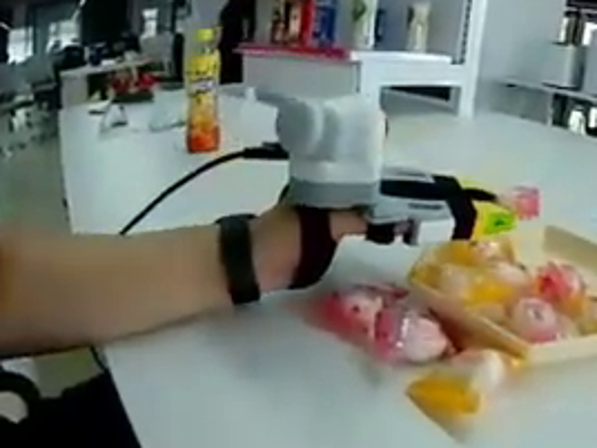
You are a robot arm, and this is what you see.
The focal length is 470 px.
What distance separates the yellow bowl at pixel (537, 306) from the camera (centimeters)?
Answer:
Its depth is about 29.5 cm.
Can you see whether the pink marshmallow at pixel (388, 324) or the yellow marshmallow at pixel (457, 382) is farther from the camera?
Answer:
That would be the pink marshmallow.
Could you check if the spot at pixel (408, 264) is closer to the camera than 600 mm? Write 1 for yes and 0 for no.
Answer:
1
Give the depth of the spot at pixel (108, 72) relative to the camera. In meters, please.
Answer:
It's about 5.398 m away.
